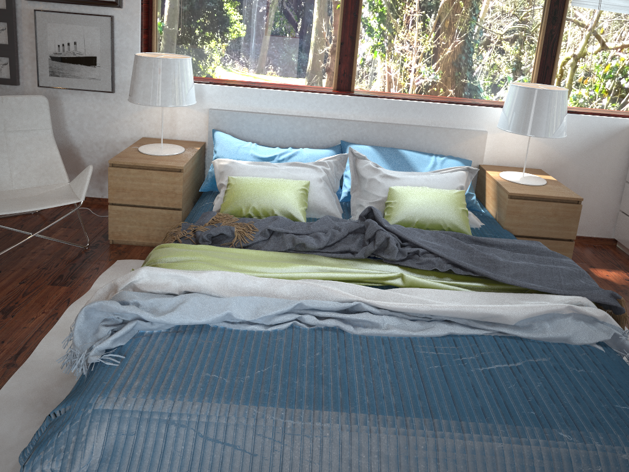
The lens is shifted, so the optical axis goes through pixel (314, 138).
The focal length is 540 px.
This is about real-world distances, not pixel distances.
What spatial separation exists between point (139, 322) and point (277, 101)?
2023 millimetres

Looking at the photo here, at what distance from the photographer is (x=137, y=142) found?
3474 millimetres

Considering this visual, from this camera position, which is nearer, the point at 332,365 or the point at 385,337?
the point at 332,365

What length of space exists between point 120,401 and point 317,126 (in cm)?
230

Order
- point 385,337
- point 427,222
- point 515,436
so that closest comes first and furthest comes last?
point 515,436, point 385,337, point 427,222

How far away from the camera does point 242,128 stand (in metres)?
3.60

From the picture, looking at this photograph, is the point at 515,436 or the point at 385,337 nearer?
the point at 515,436

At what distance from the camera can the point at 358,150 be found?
346 centimetres

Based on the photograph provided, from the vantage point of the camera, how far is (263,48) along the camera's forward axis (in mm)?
3656

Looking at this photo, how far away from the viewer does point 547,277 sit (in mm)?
2234

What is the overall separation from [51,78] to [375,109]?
2.15m

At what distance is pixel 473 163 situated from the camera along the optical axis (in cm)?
364

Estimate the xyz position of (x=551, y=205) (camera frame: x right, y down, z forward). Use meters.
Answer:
(1.36, 0.38, 3.07)

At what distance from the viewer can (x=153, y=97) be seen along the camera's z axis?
308cm

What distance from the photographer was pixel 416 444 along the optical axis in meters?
1.48

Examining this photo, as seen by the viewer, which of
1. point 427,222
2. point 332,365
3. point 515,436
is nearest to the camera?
point 515,436

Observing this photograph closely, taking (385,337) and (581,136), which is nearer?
(385,337)

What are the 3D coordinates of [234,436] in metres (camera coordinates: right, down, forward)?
(-0.22, 0.81, 1.47)

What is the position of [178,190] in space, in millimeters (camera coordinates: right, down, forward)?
(-780, 299, 3073)

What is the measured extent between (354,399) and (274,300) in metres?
0.51

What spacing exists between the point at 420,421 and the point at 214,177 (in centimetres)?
207

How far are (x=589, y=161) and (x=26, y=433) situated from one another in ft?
11.5

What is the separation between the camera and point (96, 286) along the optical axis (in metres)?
2.68
